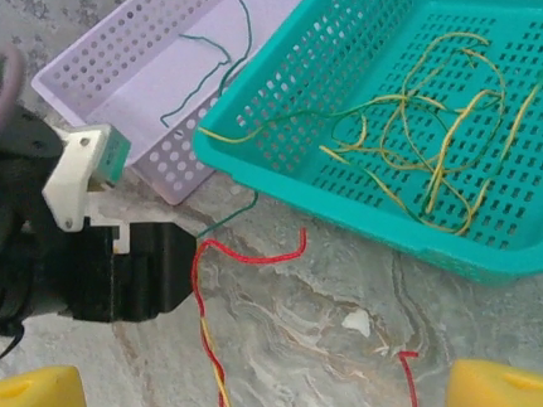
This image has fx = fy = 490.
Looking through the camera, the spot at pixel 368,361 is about 33.8 cm away.
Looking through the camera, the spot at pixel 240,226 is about 44.3 cm away.
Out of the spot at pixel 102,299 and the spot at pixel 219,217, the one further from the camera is the spot at pixel 219,217.
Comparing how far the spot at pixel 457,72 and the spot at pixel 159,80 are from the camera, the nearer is the spot at pixel 457,72.
